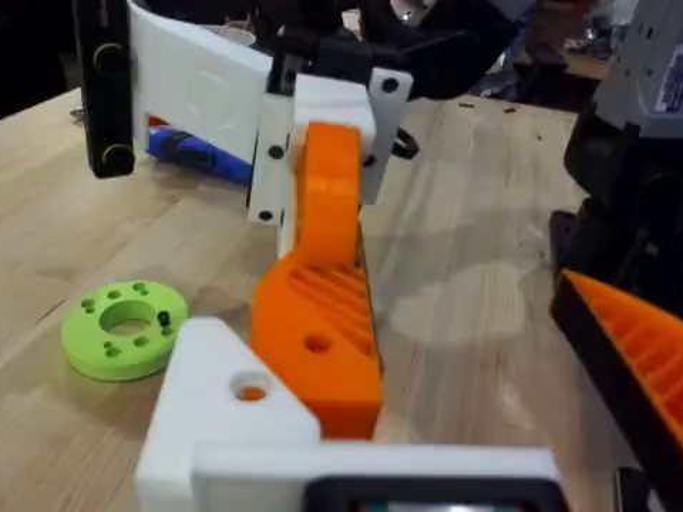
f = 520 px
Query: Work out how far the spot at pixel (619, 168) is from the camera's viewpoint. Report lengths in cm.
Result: 39.9 centimeters.
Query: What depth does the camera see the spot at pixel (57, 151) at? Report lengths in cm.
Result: 61.3 centimeters.
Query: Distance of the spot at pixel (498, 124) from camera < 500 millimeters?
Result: No.
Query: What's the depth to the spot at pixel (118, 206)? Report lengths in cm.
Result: 52.4 centimeters.
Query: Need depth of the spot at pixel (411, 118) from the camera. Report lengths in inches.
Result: 31.6 inches.
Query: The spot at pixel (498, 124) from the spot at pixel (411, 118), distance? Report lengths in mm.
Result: 137 millimeters.
